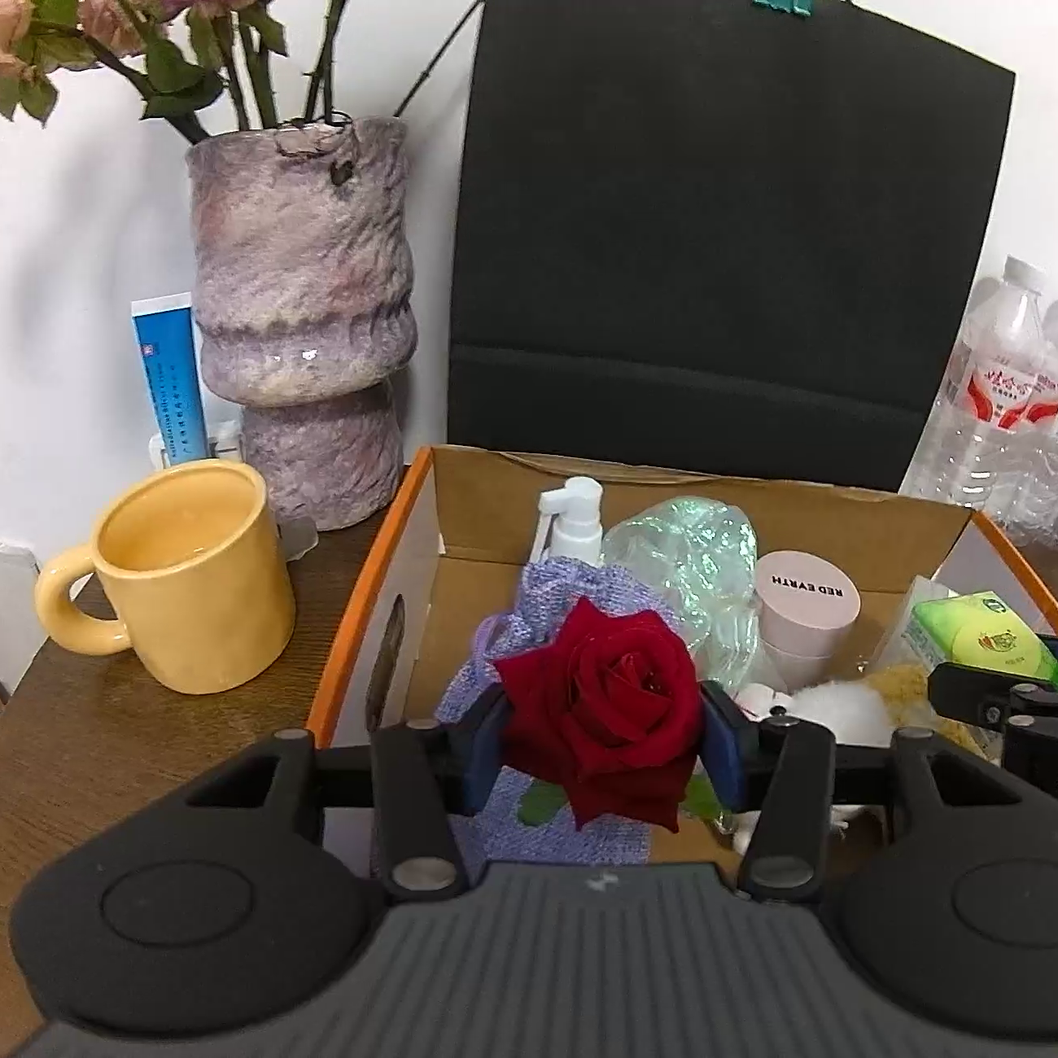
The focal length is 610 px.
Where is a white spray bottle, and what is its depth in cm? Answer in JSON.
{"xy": [570, 509], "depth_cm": 23.1}
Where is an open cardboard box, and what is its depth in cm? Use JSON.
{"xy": [774, 505], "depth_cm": 32.0}
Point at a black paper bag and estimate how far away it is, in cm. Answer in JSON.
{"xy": [725, 229], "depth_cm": 24.0}
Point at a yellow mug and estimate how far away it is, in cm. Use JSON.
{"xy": [188, 570], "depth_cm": 20.5}
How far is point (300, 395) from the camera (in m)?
0.276
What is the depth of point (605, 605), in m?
0.197
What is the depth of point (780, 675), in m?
0.269
